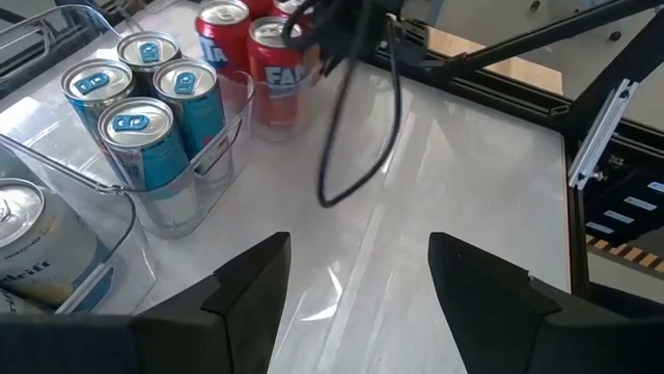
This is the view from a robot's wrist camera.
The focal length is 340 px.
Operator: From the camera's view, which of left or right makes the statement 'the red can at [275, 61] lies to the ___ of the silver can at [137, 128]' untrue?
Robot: left
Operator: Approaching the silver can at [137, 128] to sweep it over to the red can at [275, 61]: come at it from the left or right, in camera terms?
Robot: left
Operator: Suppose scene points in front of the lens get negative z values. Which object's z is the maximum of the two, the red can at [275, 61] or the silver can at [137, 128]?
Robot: the silver can
